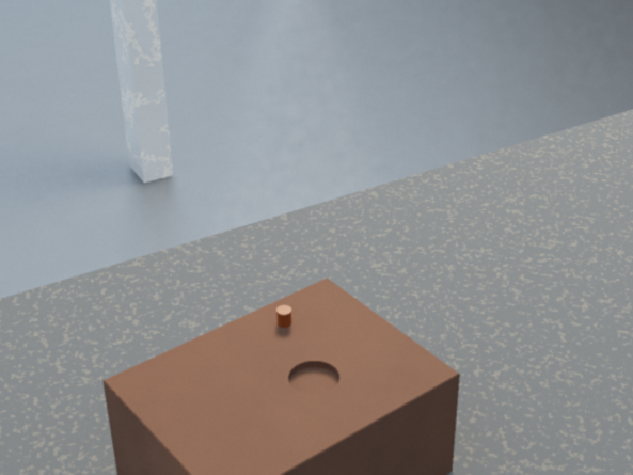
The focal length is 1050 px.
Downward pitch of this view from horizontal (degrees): 33
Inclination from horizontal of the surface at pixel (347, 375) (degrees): 0
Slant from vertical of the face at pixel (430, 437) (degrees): 0
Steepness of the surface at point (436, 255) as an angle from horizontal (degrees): 0
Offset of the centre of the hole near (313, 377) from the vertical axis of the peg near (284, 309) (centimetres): 4
